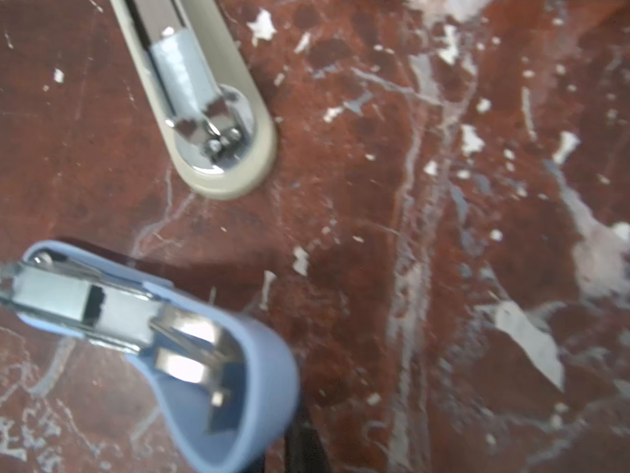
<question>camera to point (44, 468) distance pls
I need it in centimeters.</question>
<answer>Somewhere near 10.5 cm.</answer>
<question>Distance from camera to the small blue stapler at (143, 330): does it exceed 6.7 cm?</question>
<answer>yes</answer>
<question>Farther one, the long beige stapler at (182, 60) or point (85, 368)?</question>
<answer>Point (85, 368) is further away.</answer>
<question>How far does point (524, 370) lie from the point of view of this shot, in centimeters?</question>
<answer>Point (524, 370) sits about 11.0 cm away.</answer>
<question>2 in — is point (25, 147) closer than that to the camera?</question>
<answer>no</answer>
